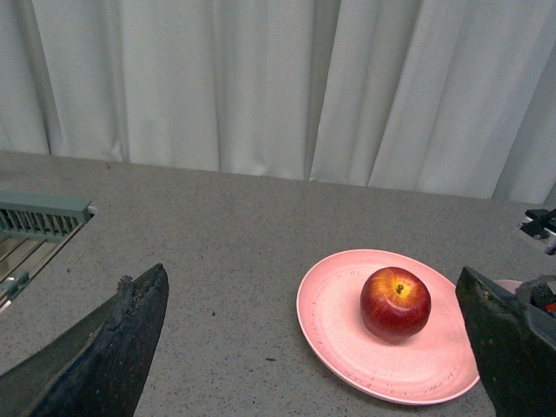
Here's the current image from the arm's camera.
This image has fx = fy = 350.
**Question:** Hey, which is nearer the camera, the spot at 240,304 or the spot at 49,135? Reply in plain English.
**Answer:** The spot at 240,304 is the nearer one.

**Question:** closer one? the spot at 261,314 / the spot at 406,116
Reply in plain English.
**Answer:** The nearer one is the spot at 261,314.

**Question:** Depth of the spot at 47,295 from the viewer (centimeters)? Reply in plain English.
**Answer:** About 45.2 cm from the camera.

**Question:** depth from camera for the spot at 45,349
(in centimeters) Reply in plain English.
**Answer:** About 6.7 cm from the camera.

**Question:** does the spot at 237,151 sit further than 120 cm away from the lens
**Answer:** no

